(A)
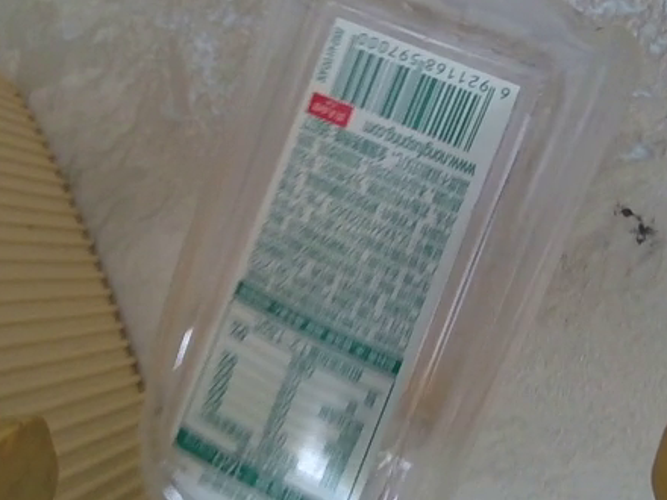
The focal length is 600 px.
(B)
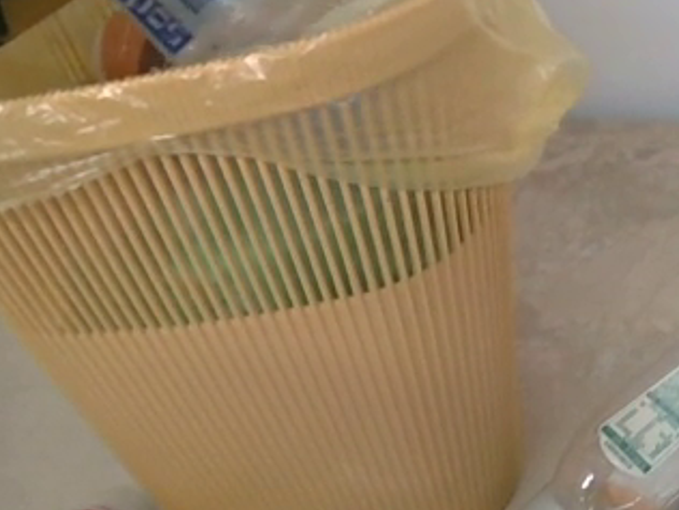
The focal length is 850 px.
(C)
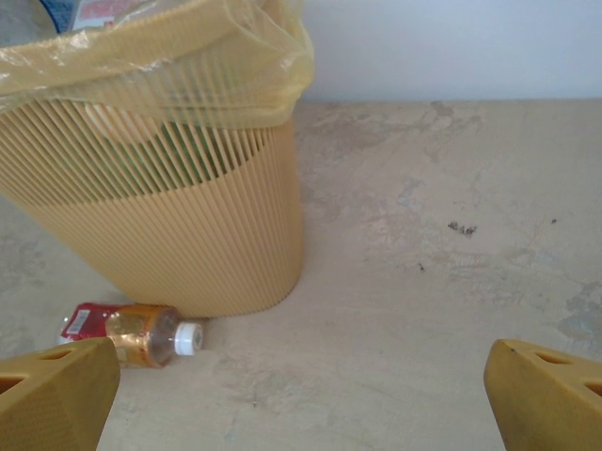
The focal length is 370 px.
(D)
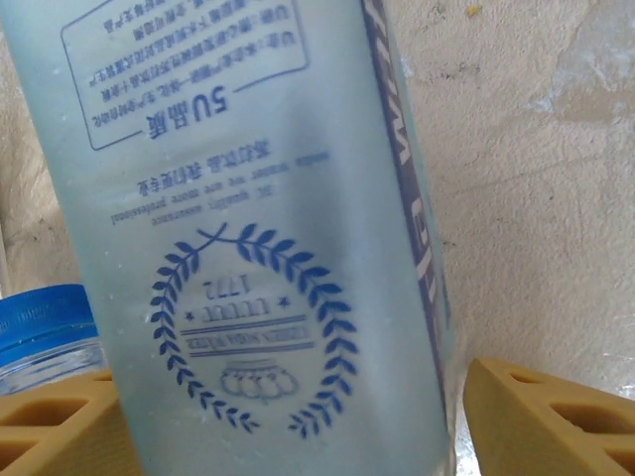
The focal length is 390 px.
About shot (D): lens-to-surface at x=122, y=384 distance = 65 mm.
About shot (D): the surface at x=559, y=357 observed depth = 93 mm.
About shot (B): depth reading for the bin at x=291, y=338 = 309 mm.
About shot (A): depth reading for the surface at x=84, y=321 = 153 mm.
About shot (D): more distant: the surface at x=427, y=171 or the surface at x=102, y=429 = The surface at x=427, y=171.
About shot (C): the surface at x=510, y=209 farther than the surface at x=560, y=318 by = 92 mm.
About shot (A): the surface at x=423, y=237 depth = 79 mm.
